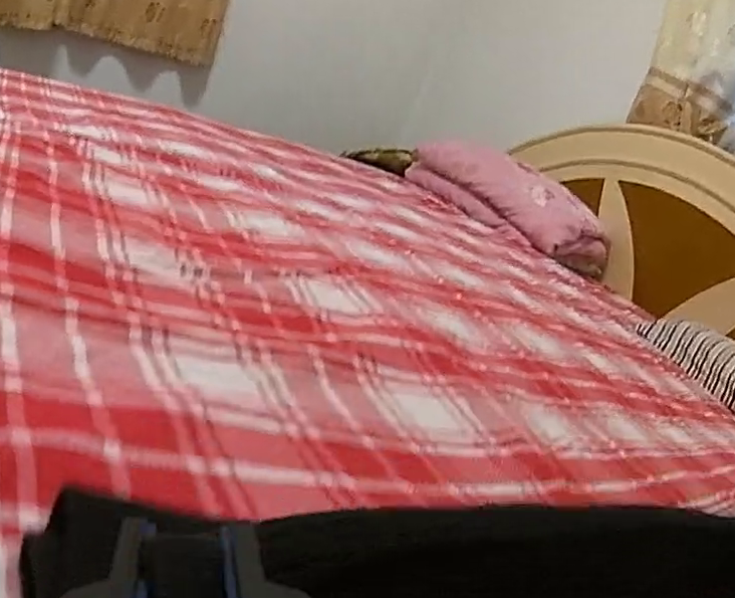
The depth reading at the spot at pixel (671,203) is 162.6 cm.
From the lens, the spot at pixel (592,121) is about 191.3 cm away.
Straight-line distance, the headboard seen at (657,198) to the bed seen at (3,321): 179.0 cm.
